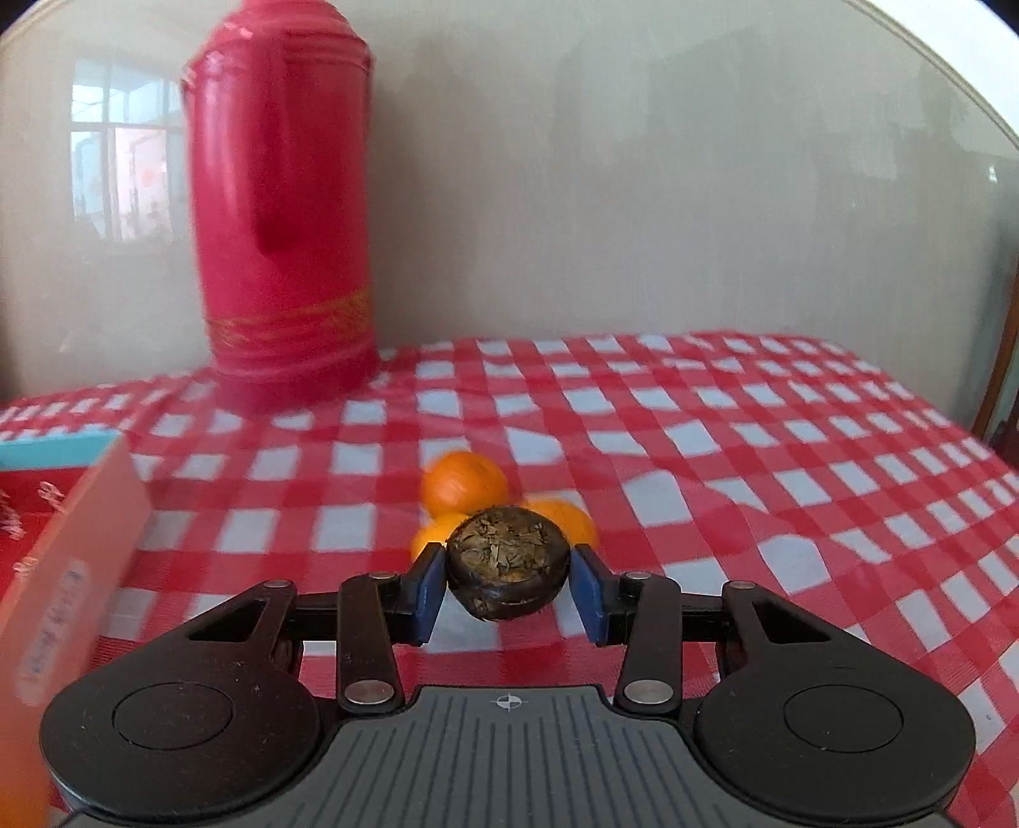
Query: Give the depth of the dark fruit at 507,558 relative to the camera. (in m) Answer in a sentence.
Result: Seen from the camera, the dark fruit at 507,558 lies at a depth of 0.130 m.
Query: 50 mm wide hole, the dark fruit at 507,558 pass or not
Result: yes
